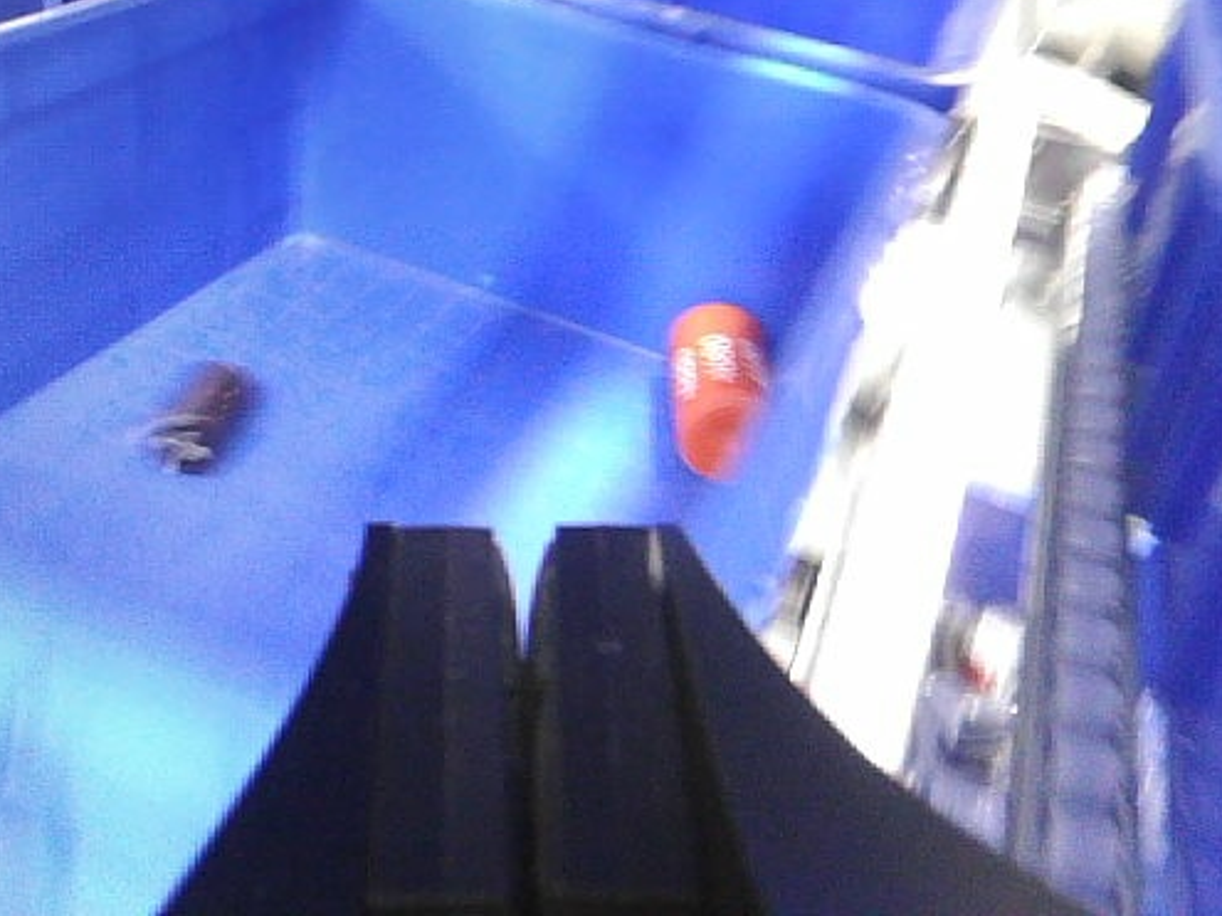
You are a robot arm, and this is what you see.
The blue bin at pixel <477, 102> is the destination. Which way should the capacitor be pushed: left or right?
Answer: right
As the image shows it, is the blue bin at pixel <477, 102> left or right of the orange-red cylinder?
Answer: left
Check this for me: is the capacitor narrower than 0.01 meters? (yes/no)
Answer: No.
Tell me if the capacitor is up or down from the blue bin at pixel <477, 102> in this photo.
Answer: down
